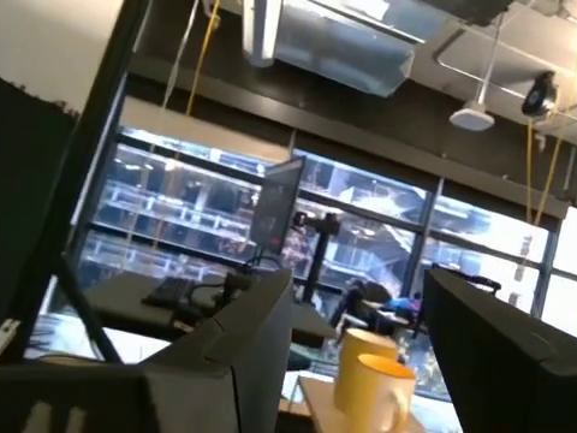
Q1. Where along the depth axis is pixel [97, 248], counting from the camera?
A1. ~3.77 m

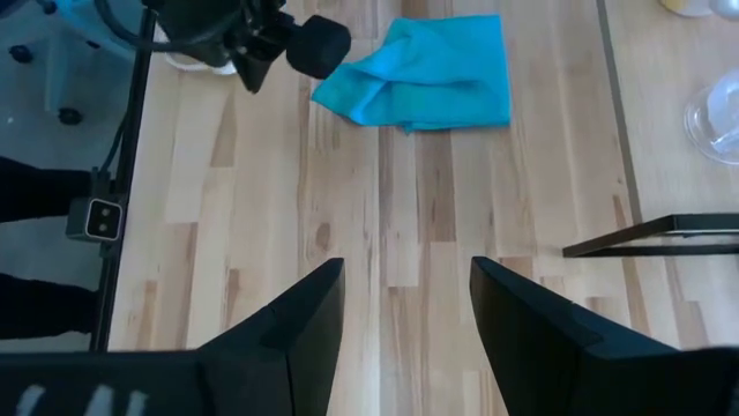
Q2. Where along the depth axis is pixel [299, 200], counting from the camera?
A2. ~0.45 m

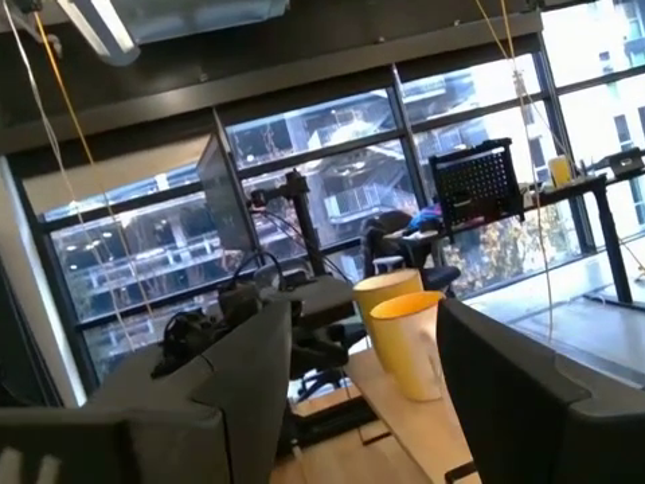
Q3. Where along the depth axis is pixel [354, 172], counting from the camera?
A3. ~3.97 m

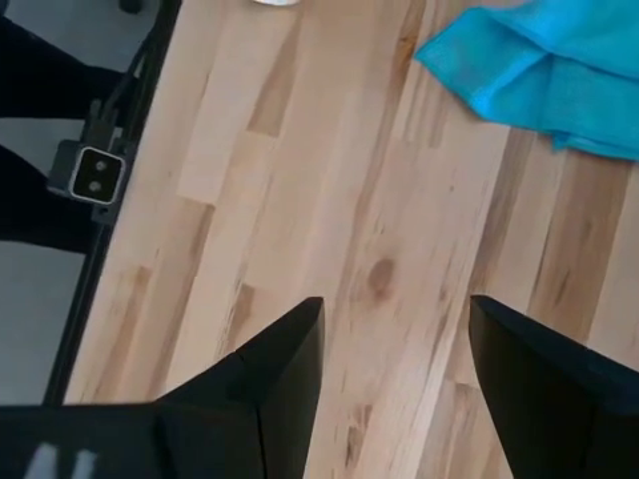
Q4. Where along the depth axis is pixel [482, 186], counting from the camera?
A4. ~0.31 m

